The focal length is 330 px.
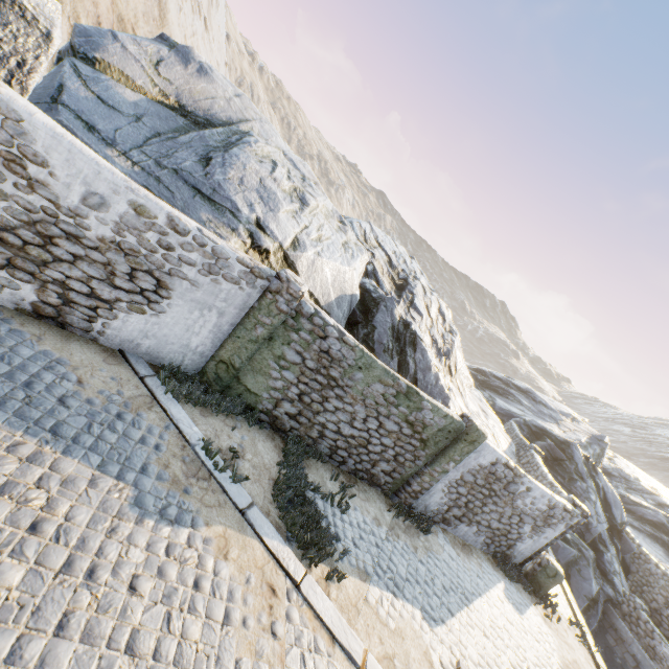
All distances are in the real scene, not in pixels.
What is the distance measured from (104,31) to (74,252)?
6610mm

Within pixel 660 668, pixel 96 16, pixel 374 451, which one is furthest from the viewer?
pixel 96 16

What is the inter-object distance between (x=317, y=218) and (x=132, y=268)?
566 cm

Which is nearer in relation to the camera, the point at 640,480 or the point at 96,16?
the point at 96,16

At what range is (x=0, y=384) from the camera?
4.57 m

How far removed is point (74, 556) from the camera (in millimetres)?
3713

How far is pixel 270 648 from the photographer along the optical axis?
4.37 m

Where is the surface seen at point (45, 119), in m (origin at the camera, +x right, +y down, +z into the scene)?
(-4.01, -2.98, 4.64)

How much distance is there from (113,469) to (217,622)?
96.1 inches

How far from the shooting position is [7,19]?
5031 millimetres

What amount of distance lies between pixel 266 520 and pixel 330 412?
2908 mm

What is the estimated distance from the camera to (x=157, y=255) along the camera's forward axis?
593 cm

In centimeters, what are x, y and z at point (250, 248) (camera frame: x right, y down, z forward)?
(-187, -192, 744)

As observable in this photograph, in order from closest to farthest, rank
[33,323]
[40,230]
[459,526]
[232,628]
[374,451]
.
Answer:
[232,628] → [40,230] → [33,323] → [374,451] → [459,526]

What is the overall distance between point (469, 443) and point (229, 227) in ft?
26.4

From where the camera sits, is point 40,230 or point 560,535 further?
point 560,535

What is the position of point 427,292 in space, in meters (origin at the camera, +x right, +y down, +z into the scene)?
(5.15, -2.36, 18.62)

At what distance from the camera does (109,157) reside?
6242mm

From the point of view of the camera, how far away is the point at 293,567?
5.49 m

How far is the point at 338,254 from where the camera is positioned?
397 inches

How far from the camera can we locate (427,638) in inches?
252

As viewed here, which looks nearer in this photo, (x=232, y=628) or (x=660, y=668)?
(x=232, y=628)

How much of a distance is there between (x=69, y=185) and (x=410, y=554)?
1005cm
